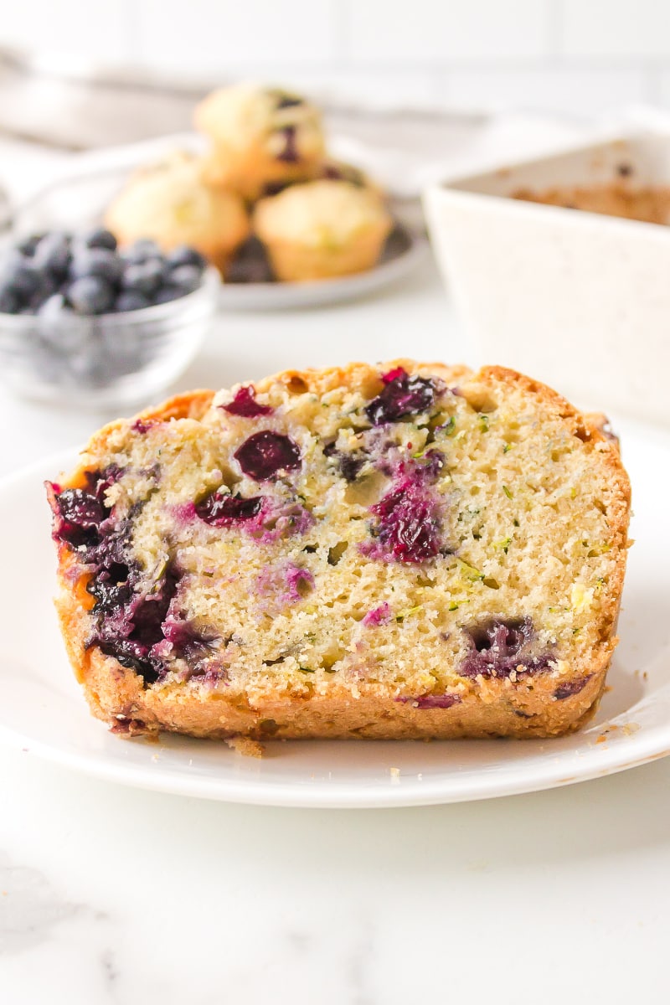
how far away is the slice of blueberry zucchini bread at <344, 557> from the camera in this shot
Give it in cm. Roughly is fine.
33 cm.
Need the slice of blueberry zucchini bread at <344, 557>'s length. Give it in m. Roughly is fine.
0.11 m.
